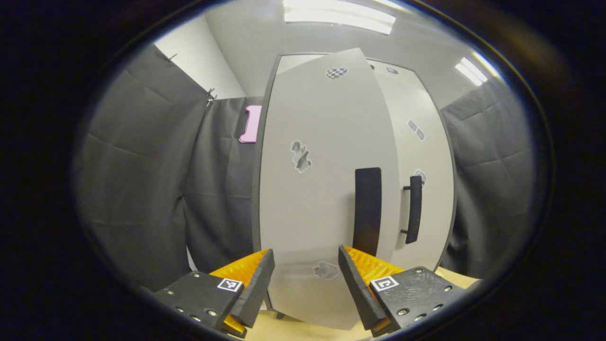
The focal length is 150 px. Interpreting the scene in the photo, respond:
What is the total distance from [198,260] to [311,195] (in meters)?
1.02

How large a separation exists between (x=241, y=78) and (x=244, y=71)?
0.22 metres

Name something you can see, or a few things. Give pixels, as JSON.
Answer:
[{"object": "cabinet", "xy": [331, 61]}, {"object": "long dark bar handle", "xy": [367, 210]}]

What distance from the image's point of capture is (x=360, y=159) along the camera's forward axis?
8.38 inches

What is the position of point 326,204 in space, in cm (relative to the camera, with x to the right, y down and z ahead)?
(3.6, 5.5, 22.6)

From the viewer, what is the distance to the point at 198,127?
90.7 centimetres

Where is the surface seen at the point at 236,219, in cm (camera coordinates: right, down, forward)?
(-40.0, 30.9, 79.8)

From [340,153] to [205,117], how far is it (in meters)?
1.18

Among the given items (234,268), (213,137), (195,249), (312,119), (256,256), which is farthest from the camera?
(213,137)

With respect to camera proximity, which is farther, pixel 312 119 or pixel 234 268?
pixel 312 119

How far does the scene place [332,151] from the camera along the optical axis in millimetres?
241

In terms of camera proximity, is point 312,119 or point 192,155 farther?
point 192,155

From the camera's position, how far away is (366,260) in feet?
0.34

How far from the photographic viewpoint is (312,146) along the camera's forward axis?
0.26 metres

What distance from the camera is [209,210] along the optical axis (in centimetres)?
77.5

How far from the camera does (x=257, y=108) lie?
1.02 m

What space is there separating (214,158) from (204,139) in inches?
7.82

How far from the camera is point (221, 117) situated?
0.96 m
